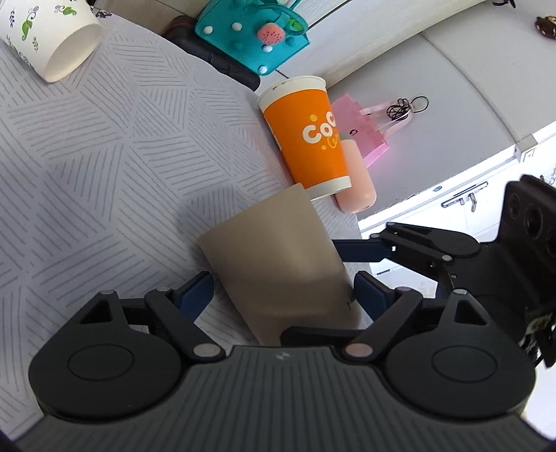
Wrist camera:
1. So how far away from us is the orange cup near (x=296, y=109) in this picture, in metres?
0.263
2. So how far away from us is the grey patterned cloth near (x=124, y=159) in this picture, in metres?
0.144
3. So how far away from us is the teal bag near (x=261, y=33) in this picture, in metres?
0.562
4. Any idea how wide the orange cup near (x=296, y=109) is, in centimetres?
6.7
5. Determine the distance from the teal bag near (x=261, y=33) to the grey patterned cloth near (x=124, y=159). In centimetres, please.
60.9
